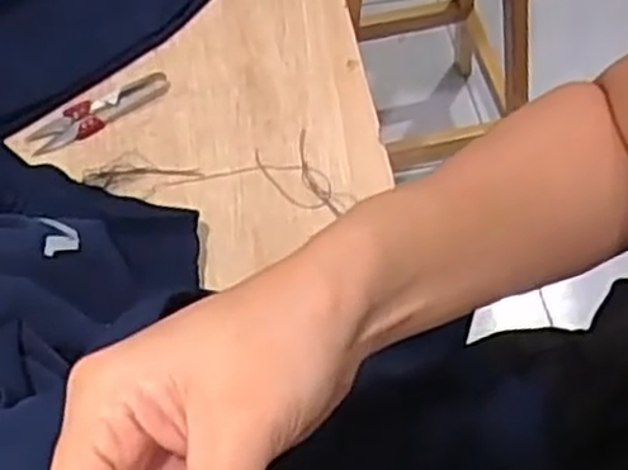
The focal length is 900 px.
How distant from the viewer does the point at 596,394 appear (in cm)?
48.1

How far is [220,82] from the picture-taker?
0.635 meters

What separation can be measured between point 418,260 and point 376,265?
30 millimetres

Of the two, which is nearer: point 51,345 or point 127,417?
point 127,417

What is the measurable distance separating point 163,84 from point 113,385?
41.3 cm

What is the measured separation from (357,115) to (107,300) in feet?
0.794

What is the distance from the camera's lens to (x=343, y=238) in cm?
30.2

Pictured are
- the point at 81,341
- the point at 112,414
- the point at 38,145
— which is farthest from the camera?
the point at 38,145

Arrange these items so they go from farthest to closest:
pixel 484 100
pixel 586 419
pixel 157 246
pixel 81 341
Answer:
pixel 484 100
pixel 157 246
pixel 586 419
pixel 81 341

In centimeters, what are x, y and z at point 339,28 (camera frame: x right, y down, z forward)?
(1.8, -15.0, 65.4)

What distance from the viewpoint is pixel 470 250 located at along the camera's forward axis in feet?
1.149

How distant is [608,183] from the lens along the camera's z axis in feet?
1.310

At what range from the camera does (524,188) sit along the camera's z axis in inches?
14.82

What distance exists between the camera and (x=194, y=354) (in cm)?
25.9

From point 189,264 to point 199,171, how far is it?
0.086 metres

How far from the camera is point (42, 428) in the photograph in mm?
355

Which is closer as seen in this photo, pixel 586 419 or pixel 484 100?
pixel 586 419

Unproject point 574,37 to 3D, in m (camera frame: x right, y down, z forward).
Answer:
(0.478, -0.364, 1.651)

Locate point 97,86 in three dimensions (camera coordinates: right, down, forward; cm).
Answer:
(-15.1, -10.4, 62.9)

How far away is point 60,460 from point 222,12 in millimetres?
484

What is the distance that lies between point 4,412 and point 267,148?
28.9cm

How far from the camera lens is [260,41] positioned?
0.652 metres

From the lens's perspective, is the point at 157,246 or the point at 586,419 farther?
the point at 157,246
